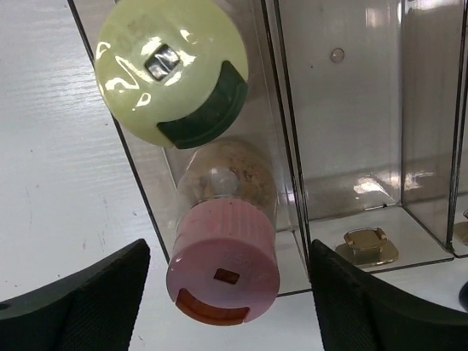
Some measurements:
To be in line with the pink-capped bottle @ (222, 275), the fingertips should slide 0.001 m left.
The pink-capped bottle has a depth from the camera of 0.134 m.
